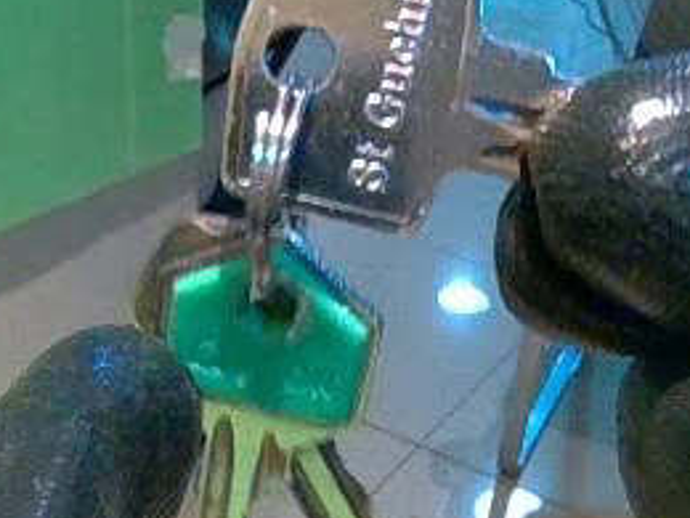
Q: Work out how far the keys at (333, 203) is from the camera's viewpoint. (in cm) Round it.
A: 10 centimeters
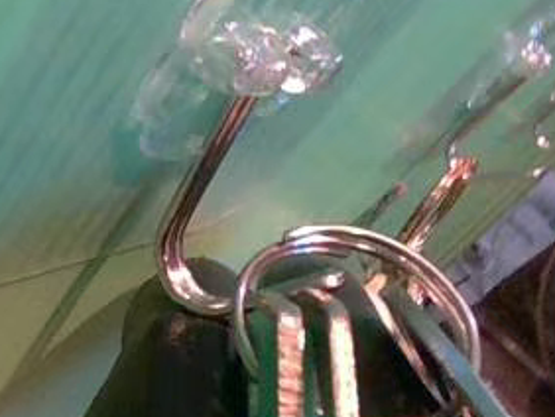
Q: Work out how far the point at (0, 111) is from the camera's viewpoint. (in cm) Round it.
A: 6 centimeters
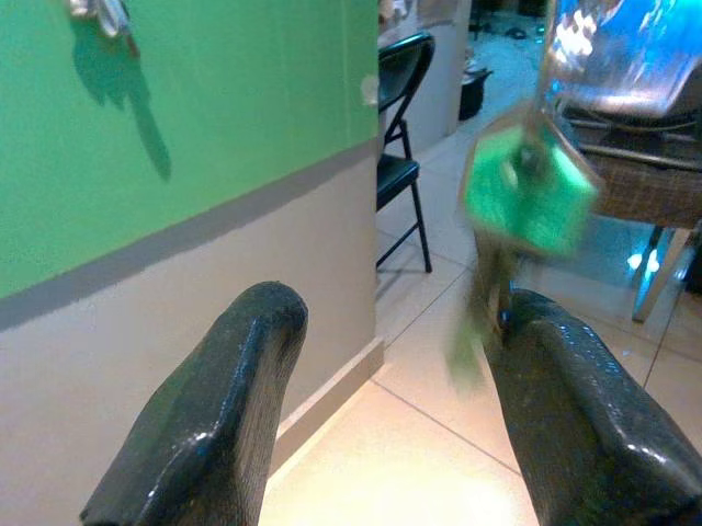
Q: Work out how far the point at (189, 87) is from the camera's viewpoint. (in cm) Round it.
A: 47 centimeters
